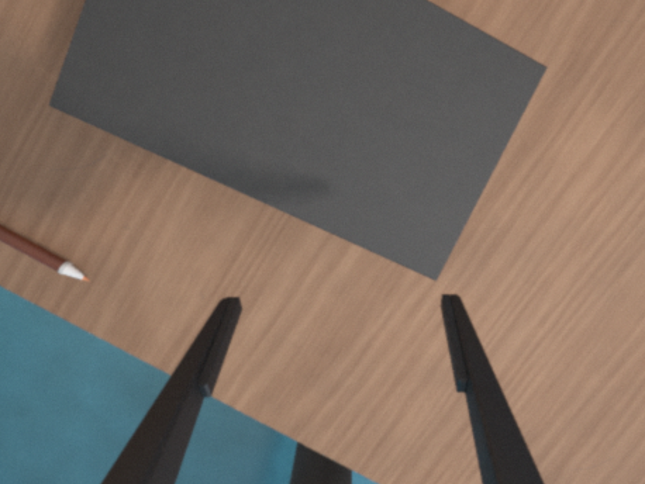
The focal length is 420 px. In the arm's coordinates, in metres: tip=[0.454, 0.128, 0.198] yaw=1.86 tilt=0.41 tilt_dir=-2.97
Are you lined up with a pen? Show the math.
Pen: pixel (33, 251)
Going straight down, the gripper lands at: (347, 225)
Offset right in the image: about -0.169 m
Offset up in the image: about -0.010 m
Image right, in the arm's axes = (cos(yaw), sin(yaw)) = (cos(1.86), sin(1.86)) = (-0.285, 0.958)
Image up, in the arm's axes = (-sin(yaw), cos(yaw)) = (-0.958, -0.285)
Move = offset right * image right + offset up * image up = -0.169 * (-0.285, 0.958) + (-0.010) * (-0.958, -0.285) = (0.058, -0.159) m
Target = tip + move = (0.454, 0.128) + (0.058, -0.159) = (0.512, -0.031) m
Distance to move = sqrt(0.058^2 + (-0.159)^2) = 0.169 m
Lined up (within 0.02 m)? 0.169 >= 0.02, so no
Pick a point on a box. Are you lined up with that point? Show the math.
Box: pixel (289, 69)
Going straight down, the gripper lands at: (347, 225)
Offset right in the image: about -0.021 m
Offset up in the image: about 0.074 m
Image right, in the arm's axes = (cos(yaw), sin(yaw)) = (cos(1.86), sin(1.86)) = (-0.285, 0.958)
Image up, in the arm's axes = (-sin(yaw), cos(yaw)) = (-0.958, -0.285)
Move = offset right * image right + offset up * image up = -0.021 * (-0.285, 0.958) + 0.074 * (-0.958, -0.285) = (-0.065, -0.041) m
Target = tip + move = (0.454, 0.128) + (-0.065, -0.041) = (0.389, 0.087) m
Distance to move = sqrt((-0.065)^2 + (-0.041)^2) = 0.077 m
Lined up (within 0.02 m)? 0.077 >= 0.02, so no
